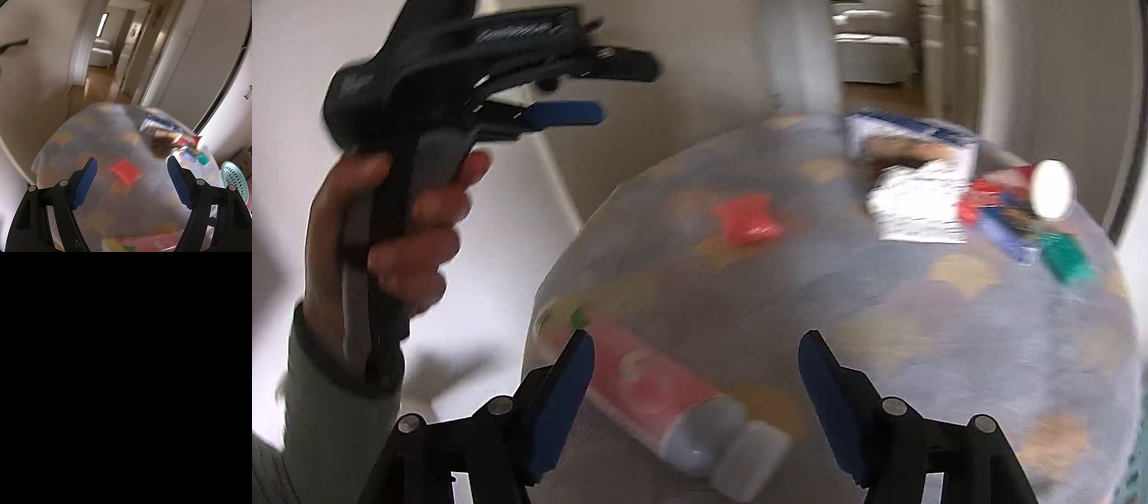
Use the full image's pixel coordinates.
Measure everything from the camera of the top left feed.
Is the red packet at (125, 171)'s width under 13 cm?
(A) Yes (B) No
(A)

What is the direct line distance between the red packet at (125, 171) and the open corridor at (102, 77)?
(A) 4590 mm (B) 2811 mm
(B)

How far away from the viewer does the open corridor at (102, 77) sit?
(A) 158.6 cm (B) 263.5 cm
(B)

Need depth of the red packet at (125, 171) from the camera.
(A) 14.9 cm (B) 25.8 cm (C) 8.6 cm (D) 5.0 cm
(B)

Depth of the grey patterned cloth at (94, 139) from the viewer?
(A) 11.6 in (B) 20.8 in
(A)

